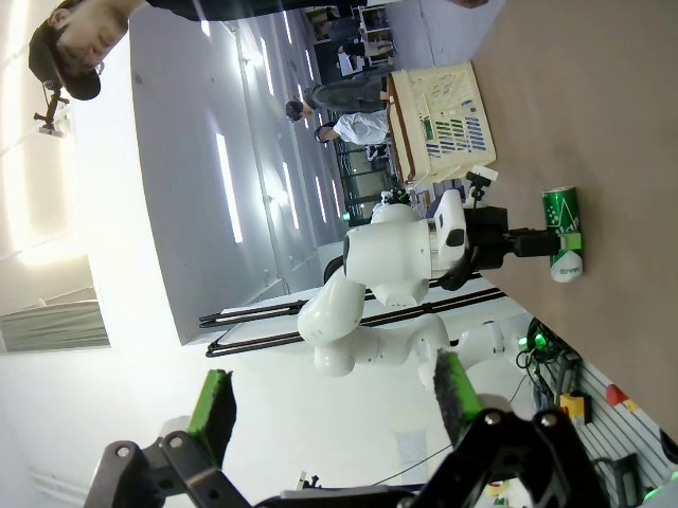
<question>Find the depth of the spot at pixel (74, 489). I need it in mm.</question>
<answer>Around 2445 mm</answer>
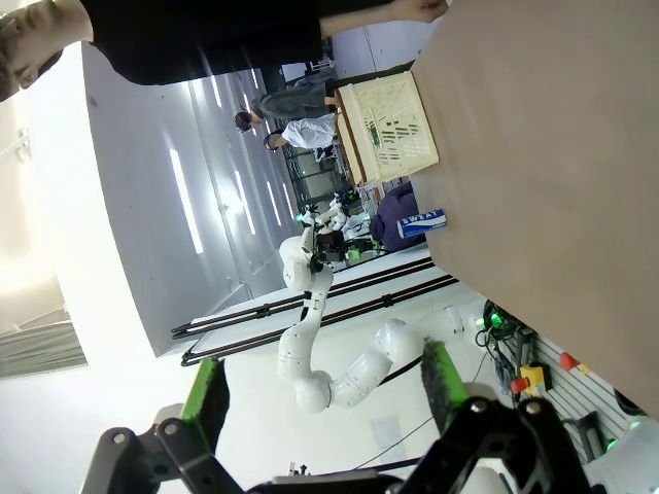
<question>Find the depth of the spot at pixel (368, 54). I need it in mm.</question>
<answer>Around 3709 mm</answer>
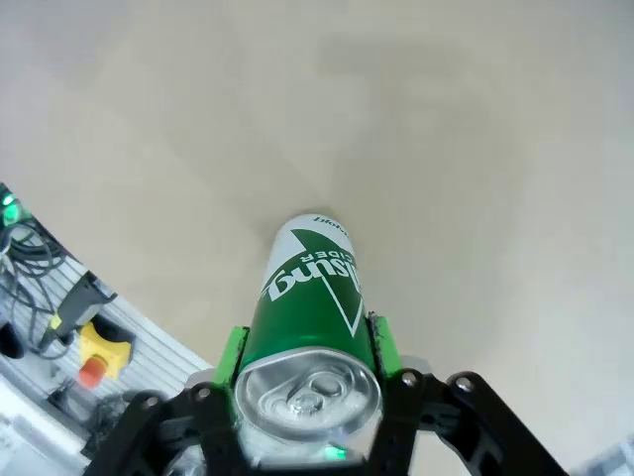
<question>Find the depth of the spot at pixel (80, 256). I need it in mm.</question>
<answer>Around 274 mm</answer>
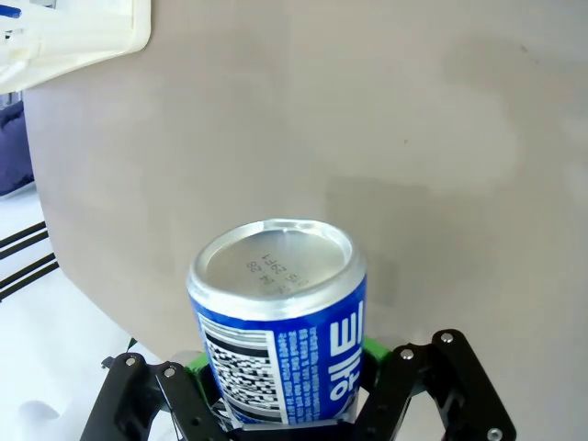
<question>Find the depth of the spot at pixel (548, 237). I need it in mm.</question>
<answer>Around 119 mm</answer>
